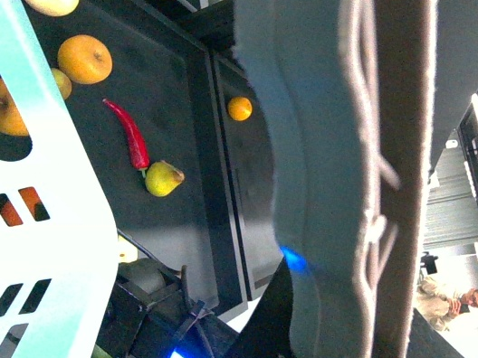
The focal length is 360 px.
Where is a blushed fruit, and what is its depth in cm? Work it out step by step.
Location: (85, 61)
Opposite edges: (84, 34), (84, 83)
Apparent size = 83 − 34 = 49 px
Actual size ≈ 8.1 cm
Depth = focal length × actual size / apparent size = 360 × 8.1 / 49 = 59.5 cm
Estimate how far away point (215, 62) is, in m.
1.006
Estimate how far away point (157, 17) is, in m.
0.790
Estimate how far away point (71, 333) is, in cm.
20.3
